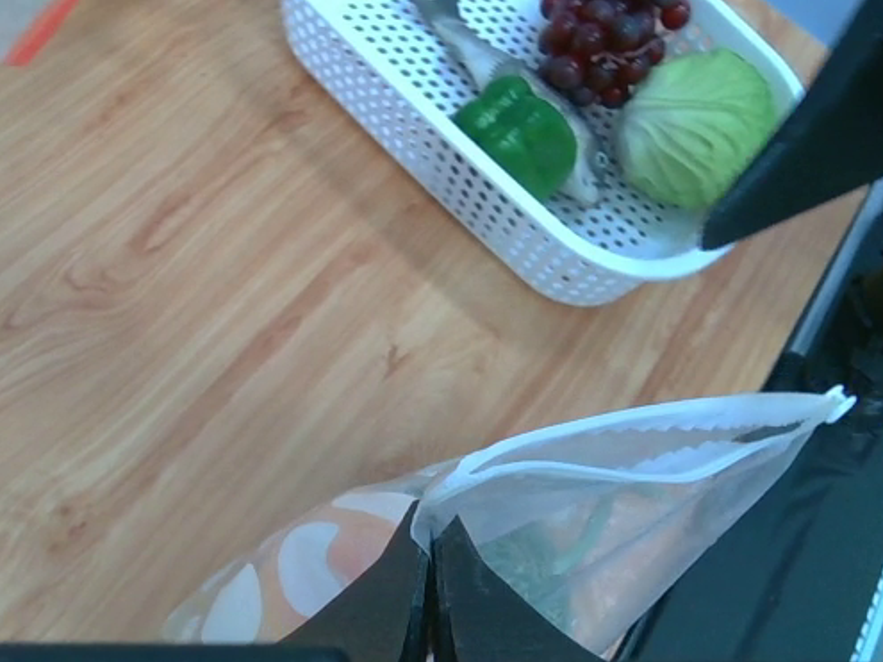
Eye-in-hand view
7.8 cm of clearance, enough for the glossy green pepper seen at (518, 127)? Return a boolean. true
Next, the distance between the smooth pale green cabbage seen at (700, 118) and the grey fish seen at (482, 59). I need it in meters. 0.152 m
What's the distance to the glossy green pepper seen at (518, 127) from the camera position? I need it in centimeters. 37.4 cm
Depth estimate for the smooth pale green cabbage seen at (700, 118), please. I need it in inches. 16.6 in
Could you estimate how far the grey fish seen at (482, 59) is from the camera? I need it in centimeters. 47.0 cm
